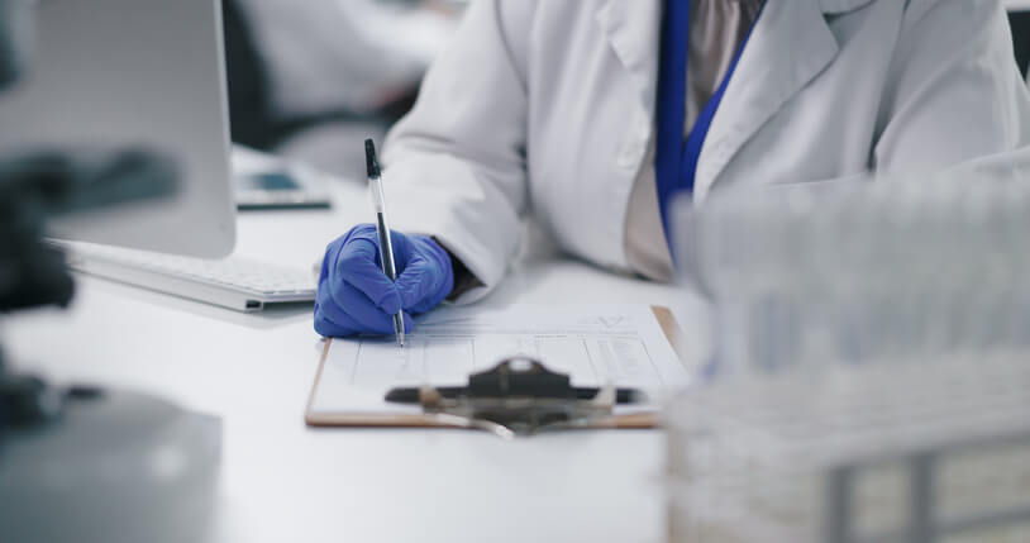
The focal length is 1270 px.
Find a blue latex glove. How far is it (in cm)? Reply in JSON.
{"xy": [371, 286], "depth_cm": 86.5}
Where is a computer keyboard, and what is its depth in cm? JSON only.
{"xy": [195, 275], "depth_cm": 97.5}
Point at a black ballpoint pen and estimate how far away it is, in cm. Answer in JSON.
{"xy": [382, 228], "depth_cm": 88.4}
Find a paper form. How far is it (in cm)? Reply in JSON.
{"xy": [495, 341], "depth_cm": 86.1}
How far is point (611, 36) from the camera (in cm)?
109.4
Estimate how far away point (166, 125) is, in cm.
75.1
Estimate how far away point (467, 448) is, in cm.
71.9
